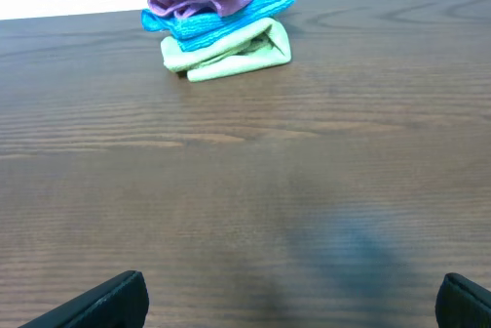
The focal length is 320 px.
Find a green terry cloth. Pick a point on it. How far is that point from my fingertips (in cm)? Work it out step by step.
Where the fingertips would meet: pixel (285, 288), depth: about 9.5 cm
Green terry cloth: pixel (252, 49), depth: about 39.0 cm
Forward = object depth - fingertip depth = 39.0 - 9.5 = 29.5 cm
Right of the fingertips: about -4.3 cm
Down from the fingertips: about -19.0 cm
Distance = sqrt(forward^2 + right^2 + down^2) = sqrt(29.5^2 + (-4.3)^2 + (-19.0)^2) = 35.4 cm
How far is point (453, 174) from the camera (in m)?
0.273
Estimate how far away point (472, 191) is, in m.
0.260
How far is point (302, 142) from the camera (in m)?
0.310
